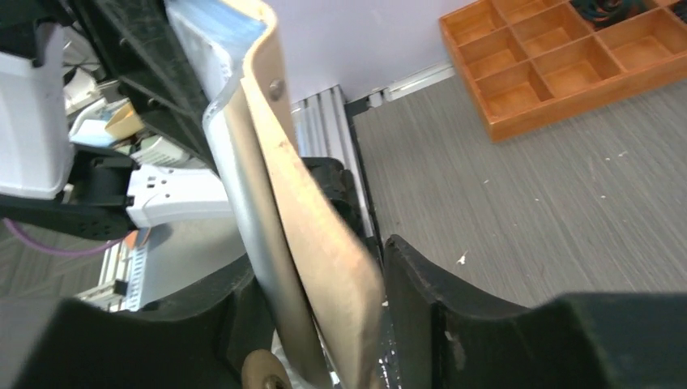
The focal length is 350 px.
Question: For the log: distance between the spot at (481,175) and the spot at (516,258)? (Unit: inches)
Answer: 5.1 inches

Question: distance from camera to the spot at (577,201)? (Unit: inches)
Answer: 17.4 inches

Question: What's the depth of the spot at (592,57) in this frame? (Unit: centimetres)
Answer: 49.7 centimetres

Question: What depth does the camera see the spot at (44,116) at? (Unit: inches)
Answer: 11.0 inches

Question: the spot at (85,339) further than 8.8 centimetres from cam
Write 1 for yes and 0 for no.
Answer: 0

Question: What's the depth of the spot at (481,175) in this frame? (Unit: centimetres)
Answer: 50.7 centimetres

